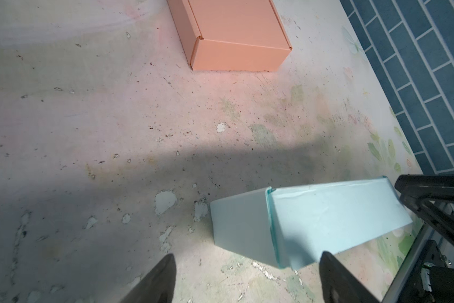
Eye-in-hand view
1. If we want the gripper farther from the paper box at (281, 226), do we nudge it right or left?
Left.
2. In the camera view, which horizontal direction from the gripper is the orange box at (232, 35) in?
Left.
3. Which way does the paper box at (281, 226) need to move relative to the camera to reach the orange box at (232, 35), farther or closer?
Farther.
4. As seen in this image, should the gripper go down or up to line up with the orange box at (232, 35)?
Up.
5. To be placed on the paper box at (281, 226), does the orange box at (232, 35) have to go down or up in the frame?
Down.
